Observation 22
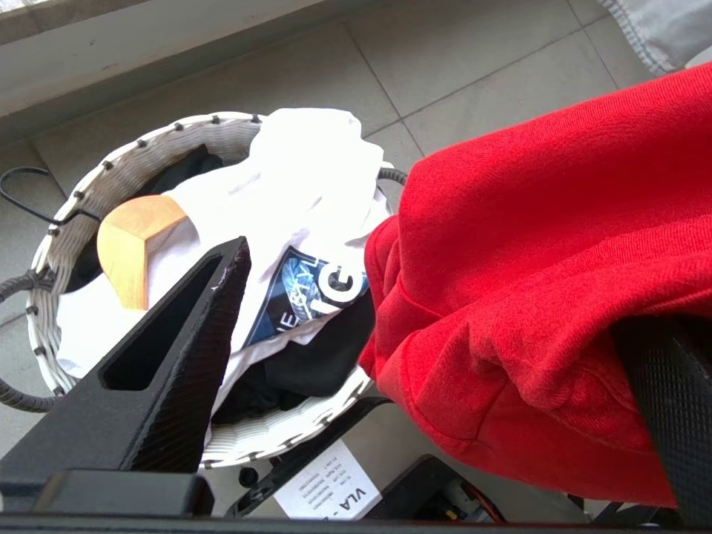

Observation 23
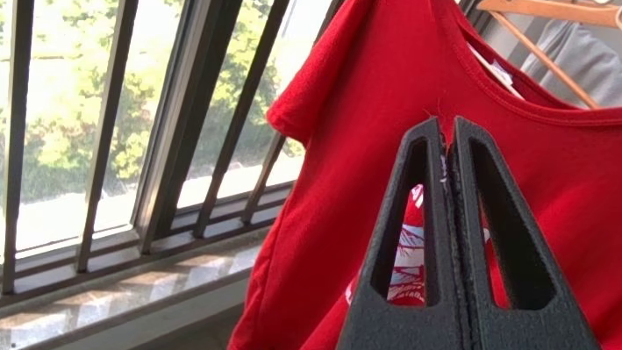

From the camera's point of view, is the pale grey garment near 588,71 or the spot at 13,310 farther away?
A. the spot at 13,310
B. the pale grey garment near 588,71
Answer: A
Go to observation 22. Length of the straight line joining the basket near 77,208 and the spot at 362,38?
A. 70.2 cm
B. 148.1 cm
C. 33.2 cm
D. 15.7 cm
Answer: A
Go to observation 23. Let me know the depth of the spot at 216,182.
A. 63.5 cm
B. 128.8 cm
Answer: B
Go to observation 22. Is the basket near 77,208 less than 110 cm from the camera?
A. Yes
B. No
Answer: A
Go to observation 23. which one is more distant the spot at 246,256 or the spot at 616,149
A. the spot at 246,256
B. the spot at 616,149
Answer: A
